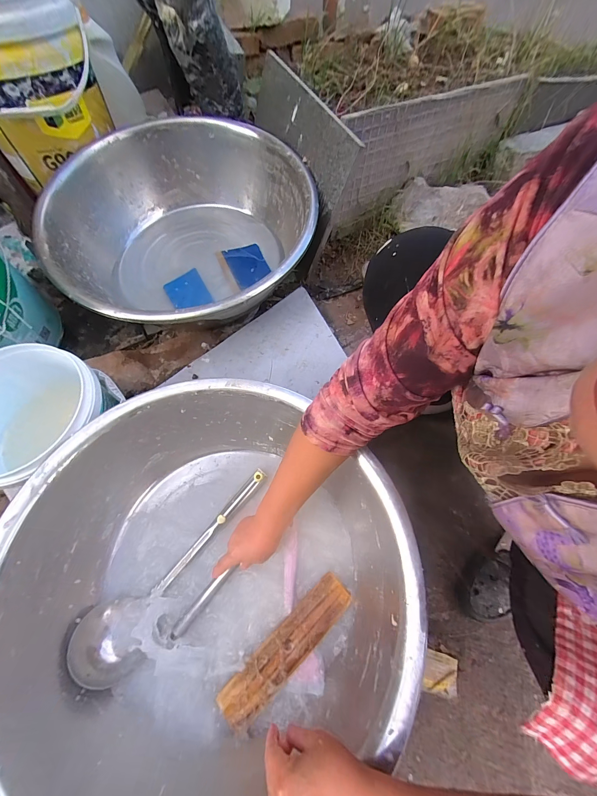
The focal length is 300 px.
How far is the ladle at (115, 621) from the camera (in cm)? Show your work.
Opposite edges: (68, 675), (265, 478)
True span ≈ 46.3 cm
Span in the image = sqrt((265 - 68)^2 + (675 - 478)^2) = 279 px
Distance = focal length * true span / span in the image = 300 * 46.3 / 279 = 49.8 cm
